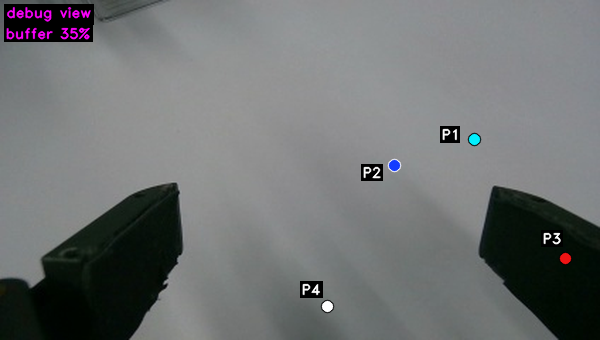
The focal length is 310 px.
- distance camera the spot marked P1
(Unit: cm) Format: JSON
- {"result_cm": 18.6}
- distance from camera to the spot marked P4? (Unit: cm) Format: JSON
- {"result_cm": 13.6}
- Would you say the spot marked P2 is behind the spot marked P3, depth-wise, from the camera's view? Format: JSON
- {"result": true}
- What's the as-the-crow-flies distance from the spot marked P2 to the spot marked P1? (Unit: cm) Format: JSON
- {"result_cm": 5.5}
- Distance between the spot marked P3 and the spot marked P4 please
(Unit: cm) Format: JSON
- {"result_cm": 9.3}
